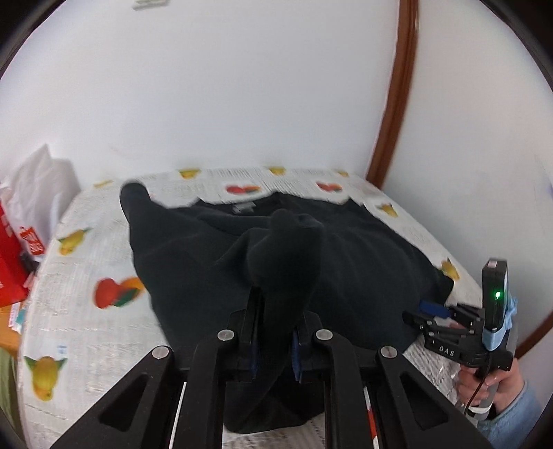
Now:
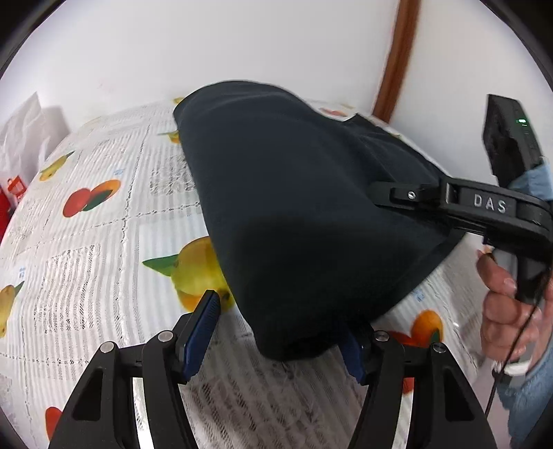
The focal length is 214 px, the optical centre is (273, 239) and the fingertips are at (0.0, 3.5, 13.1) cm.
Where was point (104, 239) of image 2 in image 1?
[143, 341]
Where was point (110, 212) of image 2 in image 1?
[143, 315]
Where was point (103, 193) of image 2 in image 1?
[131, 291]
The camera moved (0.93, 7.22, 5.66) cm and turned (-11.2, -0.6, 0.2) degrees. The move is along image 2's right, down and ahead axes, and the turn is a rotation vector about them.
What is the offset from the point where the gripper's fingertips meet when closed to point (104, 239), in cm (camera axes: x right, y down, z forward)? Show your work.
Same point in image 1: (143, 341)
Lens distortion: too large to triangulate
Depth ≈ 14.1 cm
Right of the camera ≈ -14.5 cm
Down from the camera ≈ 0.0 cm
Offset = (right, down, depth) − fingertips = (-14.5, 0.0, 14.1) − (0.0, 3.5, 13.1) = (-14.5, -3.5, 1.0) cm
Between the fingers? no
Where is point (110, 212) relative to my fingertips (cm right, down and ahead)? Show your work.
Same point in image 1: (143, 315)
Lens distortion: too large to triangulate
Depth ≈ 16.0 cm
Right of the camera ≈ -15.6 cm
Down from the camera ≈ -2.6 cm
Offset = (right, down, depth) − fingertips = (-15.6, -2.6, 16.0) − (0.0, 3.5, 13.1) = (-15.6, -6.1, 2.9) cm
Between the fingers? no
